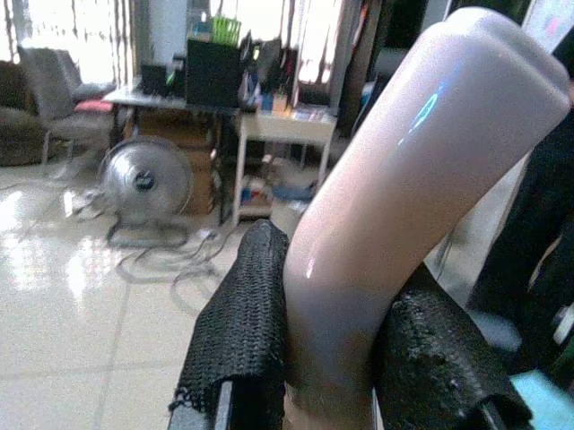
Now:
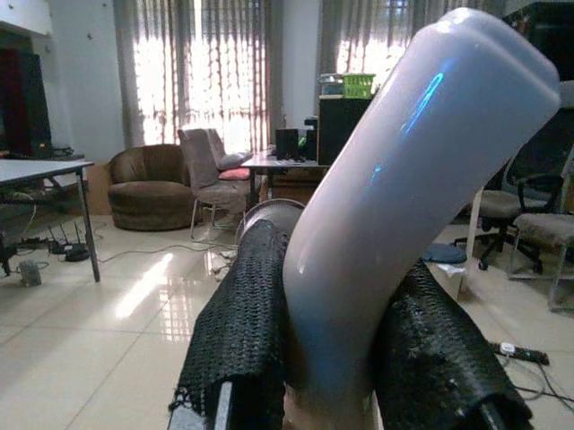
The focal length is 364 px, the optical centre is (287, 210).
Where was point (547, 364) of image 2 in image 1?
hidden
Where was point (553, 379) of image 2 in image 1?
hidden
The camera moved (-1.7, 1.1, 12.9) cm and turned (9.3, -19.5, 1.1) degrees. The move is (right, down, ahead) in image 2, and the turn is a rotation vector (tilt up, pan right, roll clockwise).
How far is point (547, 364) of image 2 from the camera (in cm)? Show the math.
Match in image 1: hidden, so can't triangulate
Depth by eye ≈ 126.7 cm
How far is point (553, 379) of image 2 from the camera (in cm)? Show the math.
Match in image 1: hidden, so can't triangulate
Depth by eye ≈ 119.9 cm
